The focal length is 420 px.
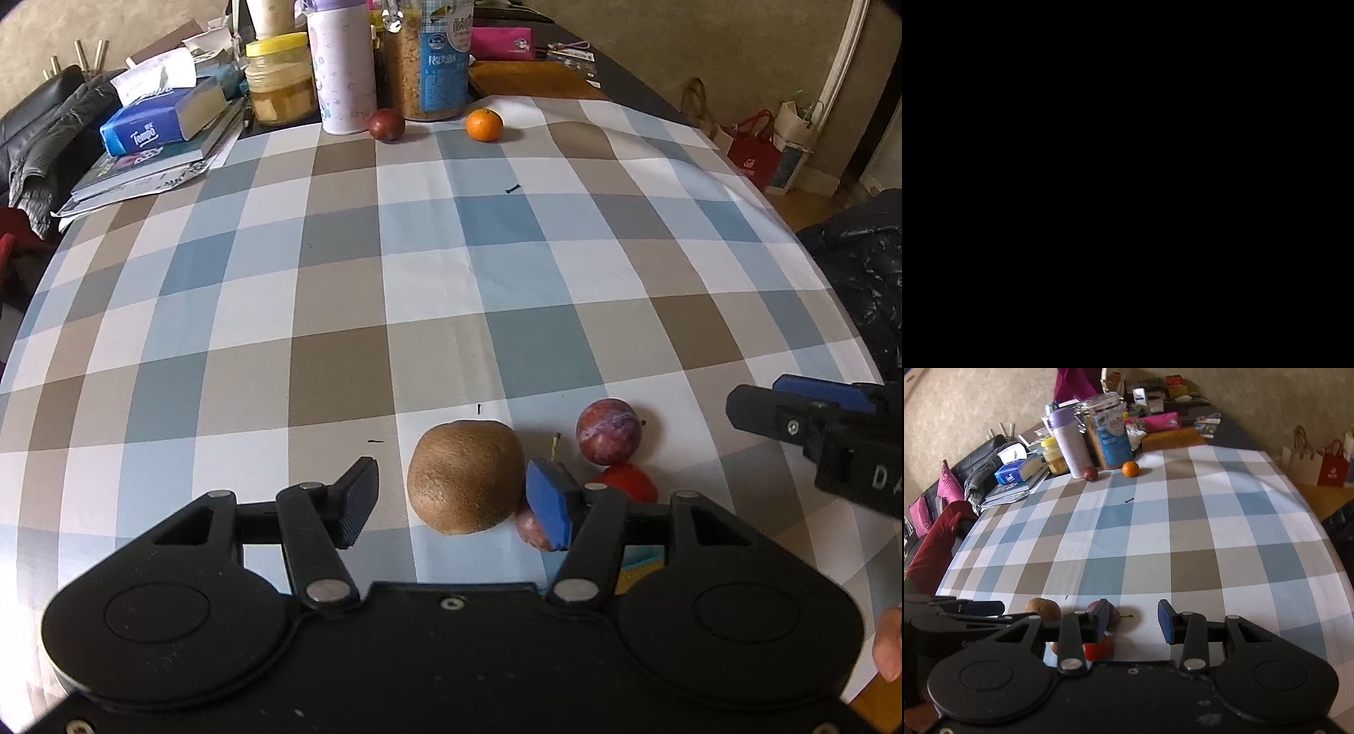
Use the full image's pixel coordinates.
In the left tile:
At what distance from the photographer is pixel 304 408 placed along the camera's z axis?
0.238 meters

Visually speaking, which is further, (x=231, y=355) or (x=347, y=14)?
(x=347, y=14)

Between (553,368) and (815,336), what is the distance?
10.94 inches

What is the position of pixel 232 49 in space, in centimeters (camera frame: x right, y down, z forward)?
(-39.7, -56.9, 50.5)

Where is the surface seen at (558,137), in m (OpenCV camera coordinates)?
(0.115, -0.258, 0.408)

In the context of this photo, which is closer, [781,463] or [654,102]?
[781,463]

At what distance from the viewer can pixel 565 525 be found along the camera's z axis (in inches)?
3.86

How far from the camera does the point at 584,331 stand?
0.273 metres

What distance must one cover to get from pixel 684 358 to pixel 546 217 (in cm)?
16.2

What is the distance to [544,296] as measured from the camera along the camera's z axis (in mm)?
287

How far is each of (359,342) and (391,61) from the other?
0.330 metres

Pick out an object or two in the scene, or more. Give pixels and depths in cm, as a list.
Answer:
- jars [434, 62]: 35.2 cm
- dark plum [387, 125]: 37.1 cm
- checked tablecloth [451, 293]: 28.6 cm
- kiwi [464, 473]: 17.5 cm

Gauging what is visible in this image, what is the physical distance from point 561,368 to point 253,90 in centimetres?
46.8

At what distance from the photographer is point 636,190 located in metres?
0.365

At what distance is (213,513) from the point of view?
0.081 meters

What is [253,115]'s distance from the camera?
0.440 meters

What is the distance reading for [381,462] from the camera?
0.733ft

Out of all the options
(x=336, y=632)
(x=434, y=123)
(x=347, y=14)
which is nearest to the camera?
(x=336, y=632)
